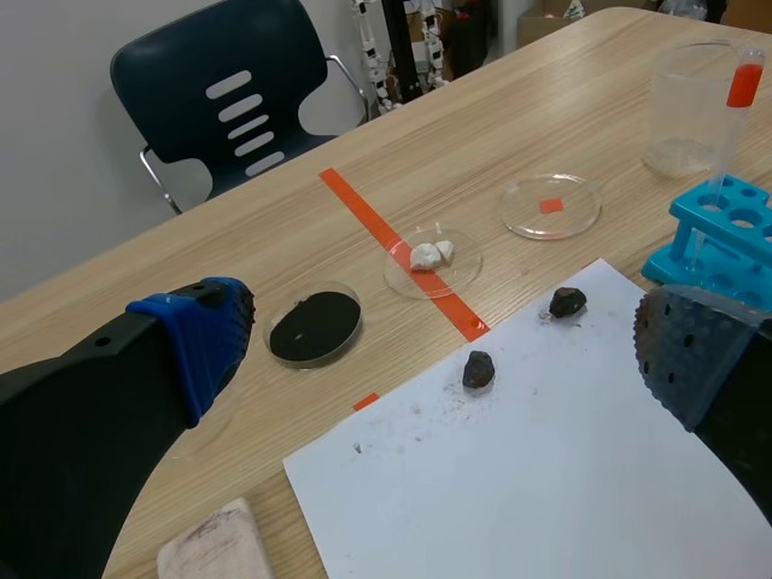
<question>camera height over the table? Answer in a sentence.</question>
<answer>The camera is at 30.7cm.</answer>
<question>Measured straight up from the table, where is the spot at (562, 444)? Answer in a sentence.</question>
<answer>Its height is 0.0cm.</answer>
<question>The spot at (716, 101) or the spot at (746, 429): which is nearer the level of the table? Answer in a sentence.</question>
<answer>The spot at (716, 101) is lower.</answer>
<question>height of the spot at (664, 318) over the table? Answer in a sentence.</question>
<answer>Its height is 22.2cm.</answer>
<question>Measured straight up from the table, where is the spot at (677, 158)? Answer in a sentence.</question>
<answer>Its height is 1.6cm.</answer>
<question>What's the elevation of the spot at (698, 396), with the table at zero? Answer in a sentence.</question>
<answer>Its height is 21.9cm.</answer>
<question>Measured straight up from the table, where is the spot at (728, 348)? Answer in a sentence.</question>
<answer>It's 23.1cm up.</answer>
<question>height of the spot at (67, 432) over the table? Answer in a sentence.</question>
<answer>It's 25.7cm up.</answer>
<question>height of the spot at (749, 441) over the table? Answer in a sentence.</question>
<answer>Its height is 22.2cm.</answer>
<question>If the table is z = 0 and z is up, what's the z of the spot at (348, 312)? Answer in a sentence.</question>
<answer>Its height is 0.0cm.</answer>
